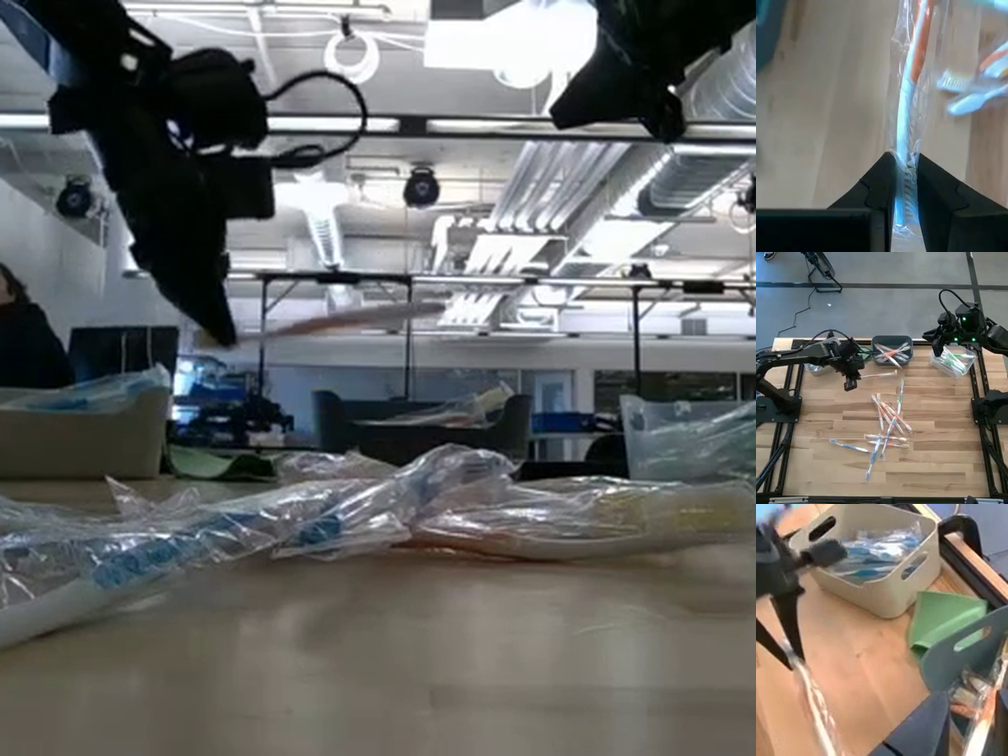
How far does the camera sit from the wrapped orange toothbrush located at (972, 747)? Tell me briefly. Around 363 millimetres.
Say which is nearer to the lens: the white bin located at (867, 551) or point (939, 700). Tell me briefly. Going with point (939, 700).
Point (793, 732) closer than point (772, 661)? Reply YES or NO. YES
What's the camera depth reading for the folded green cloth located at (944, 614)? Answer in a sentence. It's 533 millimetres away.
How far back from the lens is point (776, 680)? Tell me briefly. Depth: 561 millimetres.
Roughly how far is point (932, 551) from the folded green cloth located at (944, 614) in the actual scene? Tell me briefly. Around 93 millimetres, point to point.
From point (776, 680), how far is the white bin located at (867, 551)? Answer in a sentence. It comes to 214 millimetres.
